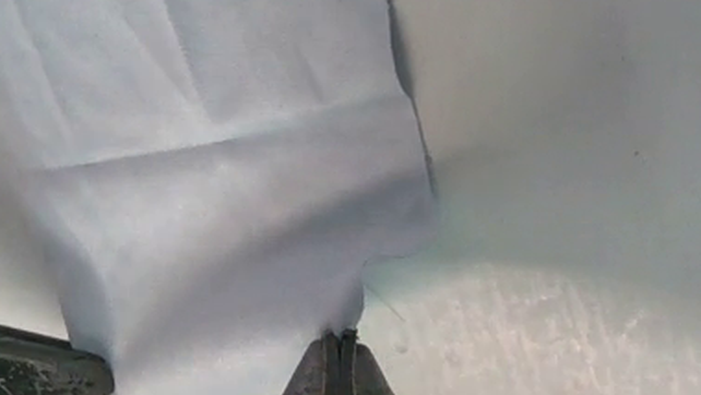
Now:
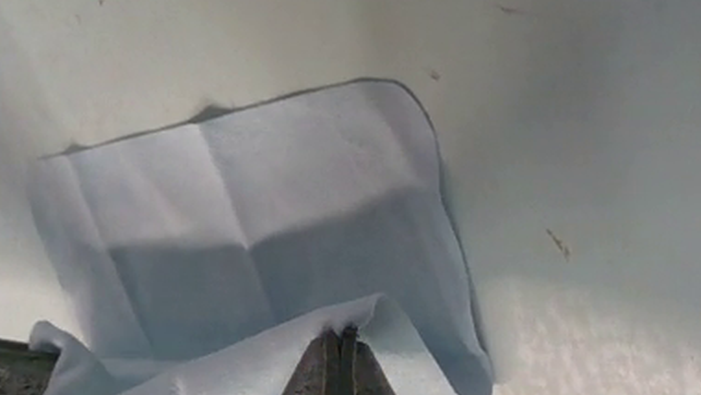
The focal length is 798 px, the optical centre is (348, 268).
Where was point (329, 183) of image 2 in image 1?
out of view
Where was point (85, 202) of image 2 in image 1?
out of view
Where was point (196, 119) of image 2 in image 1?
out of view
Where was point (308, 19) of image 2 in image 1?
out of view
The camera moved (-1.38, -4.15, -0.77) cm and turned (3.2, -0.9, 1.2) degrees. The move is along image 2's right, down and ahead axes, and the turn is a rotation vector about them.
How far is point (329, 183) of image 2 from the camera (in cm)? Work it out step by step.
Match in image 1: out of view, so can't triangulate
Estimated depth ≈ 16.8 cm
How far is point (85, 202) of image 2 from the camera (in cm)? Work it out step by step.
Match in image 1: out of view, so can't triangulate
Estimated depth ≈ 21.9 cm
